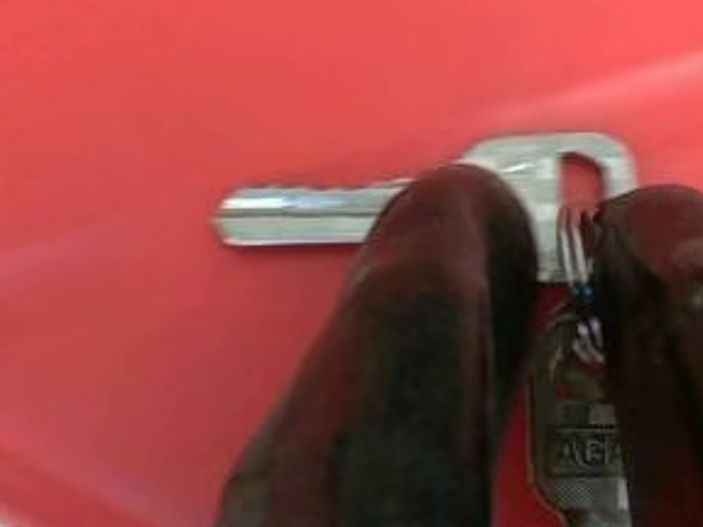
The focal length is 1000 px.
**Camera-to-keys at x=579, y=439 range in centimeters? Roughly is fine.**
Approximately 9 cm.

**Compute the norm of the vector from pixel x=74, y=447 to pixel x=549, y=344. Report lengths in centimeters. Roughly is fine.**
approx 5 cm

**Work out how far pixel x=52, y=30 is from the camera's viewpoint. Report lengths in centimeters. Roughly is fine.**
That's 12 cm.

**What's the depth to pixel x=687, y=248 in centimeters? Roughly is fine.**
The camera is 7 cm from pixel x=687, y=248.

